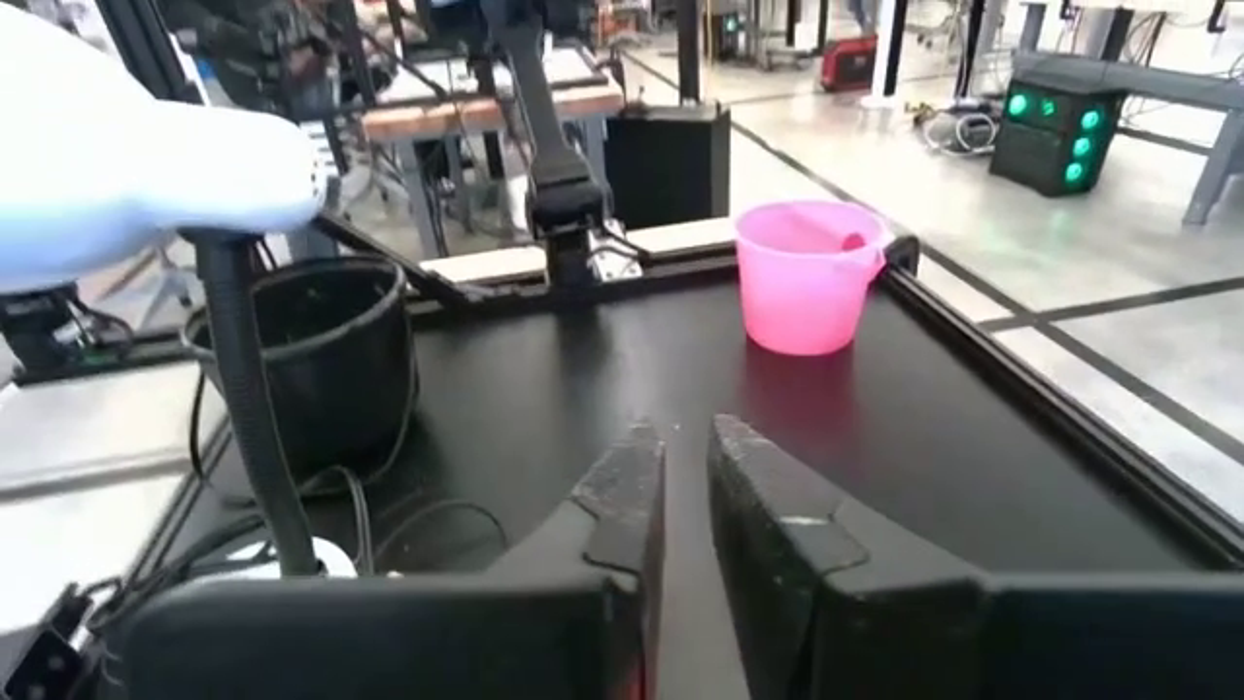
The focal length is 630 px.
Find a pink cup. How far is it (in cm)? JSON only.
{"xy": [809, 317], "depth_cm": 59.9}
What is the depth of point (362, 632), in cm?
3.4
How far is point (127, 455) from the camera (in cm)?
58.4
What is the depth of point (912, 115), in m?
4.28
